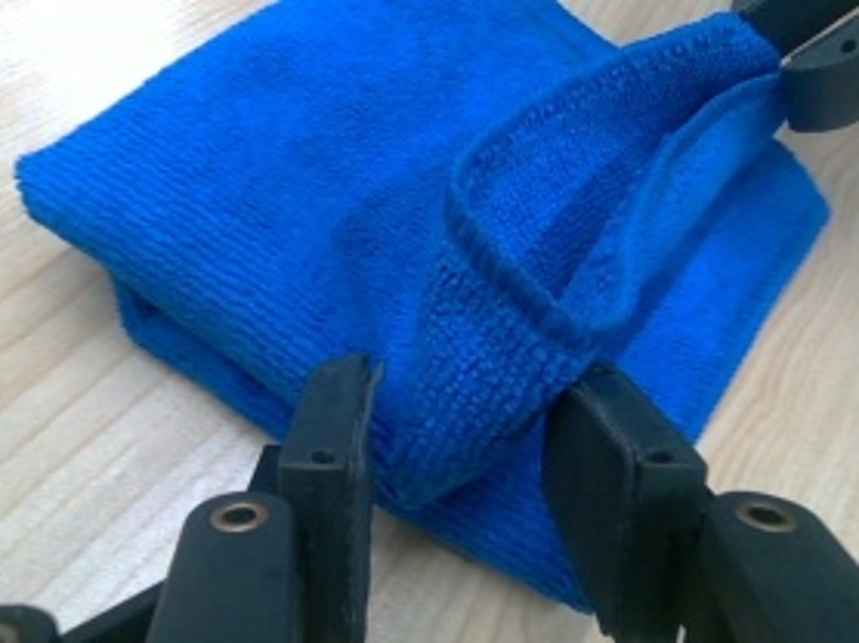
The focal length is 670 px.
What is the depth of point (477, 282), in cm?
9.1
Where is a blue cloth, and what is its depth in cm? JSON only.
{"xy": [560, 177], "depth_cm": 11.9}
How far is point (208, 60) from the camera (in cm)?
14.6
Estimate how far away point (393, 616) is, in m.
0.124
